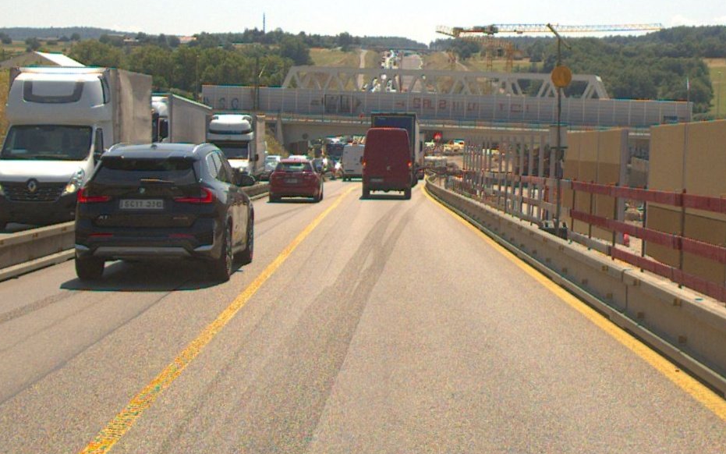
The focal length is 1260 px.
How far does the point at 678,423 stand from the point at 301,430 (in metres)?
2.20

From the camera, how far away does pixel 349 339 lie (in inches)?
420

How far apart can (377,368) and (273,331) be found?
202 centimetres

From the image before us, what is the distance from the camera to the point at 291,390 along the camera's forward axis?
827cm

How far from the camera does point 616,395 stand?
826cm

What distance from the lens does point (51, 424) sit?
24.3ft

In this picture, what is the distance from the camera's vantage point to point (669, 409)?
7879mm

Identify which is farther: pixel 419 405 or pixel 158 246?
pixel 158 246

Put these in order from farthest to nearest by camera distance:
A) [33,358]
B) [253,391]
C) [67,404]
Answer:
[33,358]
[253,391]
[67,404]

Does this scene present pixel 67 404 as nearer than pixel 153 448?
No

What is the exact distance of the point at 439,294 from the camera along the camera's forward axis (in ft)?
46.7

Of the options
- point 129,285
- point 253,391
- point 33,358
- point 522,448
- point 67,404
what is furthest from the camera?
point 129,285

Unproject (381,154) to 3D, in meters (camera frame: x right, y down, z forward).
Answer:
(0.71, -2.67, 48.54)

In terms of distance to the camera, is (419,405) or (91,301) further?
(91,301)

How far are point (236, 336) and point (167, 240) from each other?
11.8ft

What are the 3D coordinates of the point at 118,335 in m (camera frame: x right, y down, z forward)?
(-2.05, 0.87, 10.72)

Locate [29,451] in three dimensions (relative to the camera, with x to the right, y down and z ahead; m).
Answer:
(-1.70, 1.09, 6.58)

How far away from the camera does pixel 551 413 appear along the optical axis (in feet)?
25.4

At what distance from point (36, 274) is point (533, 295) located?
6415mm

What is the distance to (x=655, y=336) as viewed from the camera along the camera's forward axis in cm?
1048

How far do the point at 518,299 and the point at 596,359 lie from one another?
4145mm

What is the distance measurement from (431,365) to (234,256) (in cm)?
831

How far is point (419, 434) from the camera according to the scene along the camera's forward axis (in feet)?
23.2
